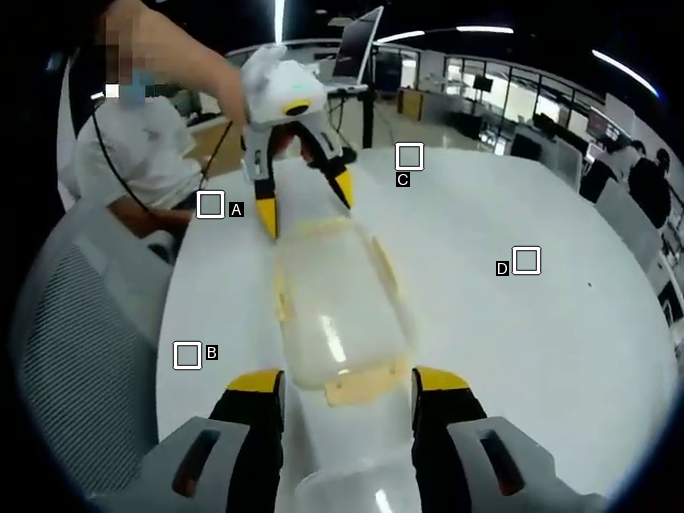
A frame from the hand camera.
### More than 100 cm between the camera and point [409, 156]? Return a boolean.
False

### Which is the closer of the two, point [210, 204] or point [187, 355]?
Point [187, 355]

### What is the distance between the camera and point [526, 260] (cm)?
24.6 cm

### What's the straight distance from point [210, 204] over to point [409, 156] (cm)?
43.8 cm

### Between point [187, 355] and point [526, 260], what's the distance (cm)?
42.5 cm

